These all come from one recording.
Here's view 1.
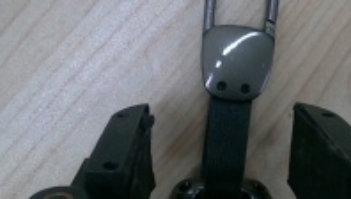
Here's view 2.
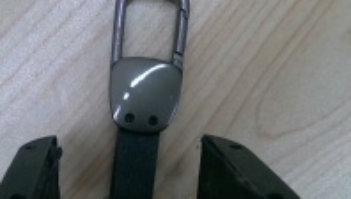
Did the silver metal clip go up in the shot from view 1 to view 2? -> no
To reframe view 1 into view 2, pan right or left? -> right
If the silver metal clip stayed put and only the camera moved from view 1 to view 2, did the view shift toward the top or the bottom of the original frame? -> the top
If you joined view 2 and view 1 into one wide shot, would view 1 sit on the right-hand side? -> no
